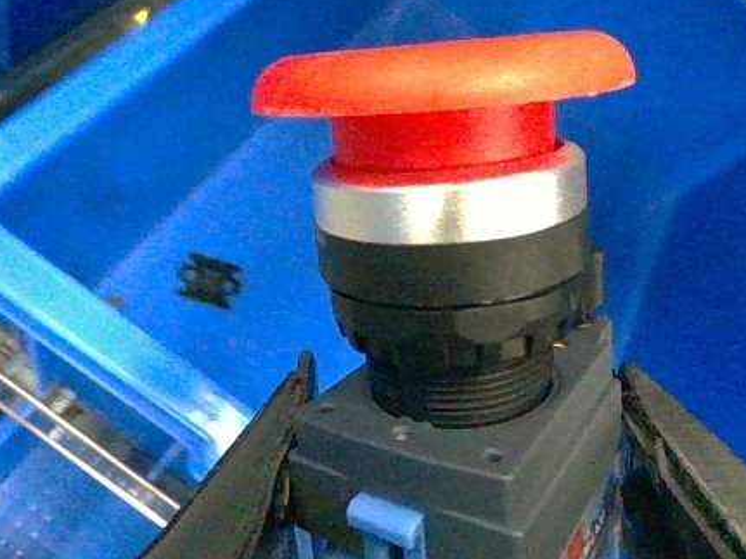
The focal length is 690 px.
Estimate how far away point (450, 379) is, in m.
0.075
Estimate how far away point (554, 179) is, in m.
0.071
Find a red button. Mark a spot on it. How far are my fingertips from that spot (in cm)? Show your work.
Where the fingertips would meet: at (456, 391), depth ≈ 10.0 cm
Red button: at (445, 92), depth ≈ 6.4 cm
Ahead = object depth - fingertip depth = 6.4 - 10.0 = -3.6 cm
Right of the fingertips ≈ -0.4 cm
Down from the fingertips ≈ -3.6 cm
Distance = √(ahead² + right² + down²) = √((-3.6)² + (-0.4)² + (-3.6)²) = 5.1 cm
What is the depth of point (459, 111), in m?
0.068
